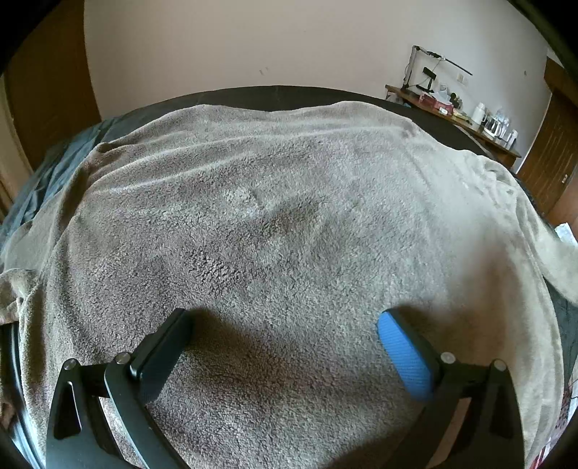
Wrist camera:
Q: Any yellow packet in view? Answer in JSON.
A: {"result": false}
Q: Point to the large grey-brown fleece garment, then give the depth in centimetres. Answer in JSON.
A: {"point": [289, 230], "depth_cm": 12.3}
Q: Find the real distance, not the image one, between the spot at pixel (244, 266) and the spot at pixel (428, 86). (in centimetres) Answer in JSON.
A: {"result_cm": 229.6}
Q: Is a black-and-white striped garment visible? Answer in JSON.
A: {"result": false}
